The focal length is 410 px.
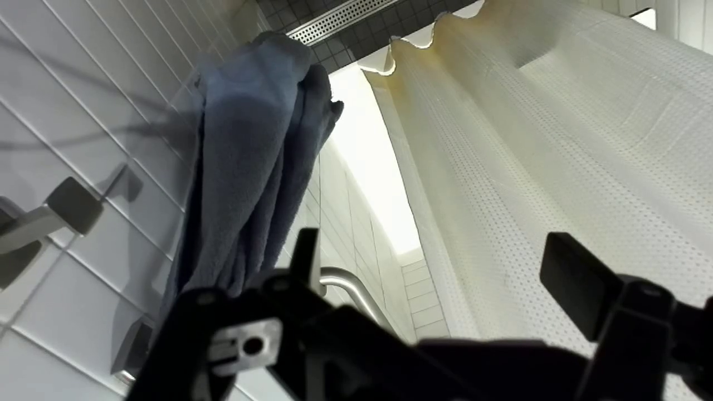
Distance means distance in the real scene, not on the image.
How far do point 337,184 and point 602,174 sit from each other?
90.4 centimetres

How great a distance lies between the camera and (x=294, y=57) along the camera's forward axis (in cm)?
67.9

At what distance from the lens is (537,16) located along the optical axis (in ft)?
3.349

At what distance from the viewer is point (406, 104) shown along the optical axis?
1.137 metres

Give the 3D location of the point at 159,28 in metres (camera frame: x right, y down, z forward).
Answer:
(-0.305, -0.267, 0.630)

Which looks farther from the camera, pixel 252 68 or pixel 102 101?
pixel 252 68

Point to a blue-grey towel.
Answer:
(239, 166)

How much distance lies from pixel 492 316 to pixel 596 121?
0.450m

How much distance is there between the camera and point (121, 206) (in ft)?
1.395

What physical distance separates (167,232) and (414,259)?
160.9cm

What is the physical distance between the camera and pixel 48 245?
0.339 meters

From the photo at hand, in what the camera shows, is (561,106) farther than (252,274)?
Yes

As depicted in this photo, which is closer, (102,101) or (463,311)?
(102,101)

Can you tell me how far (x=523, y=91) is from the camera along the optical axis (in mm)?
848

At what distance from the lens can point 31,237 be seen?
0.293 metres

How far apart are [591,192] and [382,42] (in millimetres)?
1069

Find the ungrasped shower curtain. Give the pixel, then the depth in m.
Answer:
(528, 184), 0.718 m

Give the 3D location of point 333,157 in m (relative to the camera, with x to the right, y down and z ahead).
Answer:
(-0.087, -0.164, 1.522)

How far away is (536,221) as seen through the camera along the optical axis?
24.47 inches
